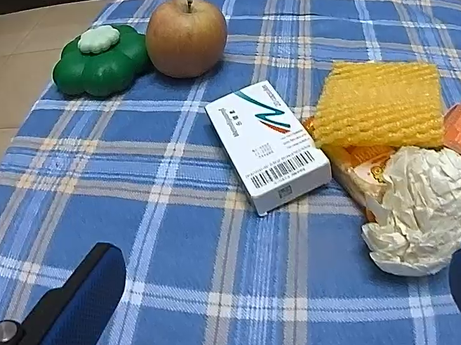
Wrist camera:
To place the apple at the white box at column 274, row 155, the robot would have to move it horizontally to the right in the image.
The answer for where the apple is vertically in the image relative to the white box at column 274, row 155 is up.
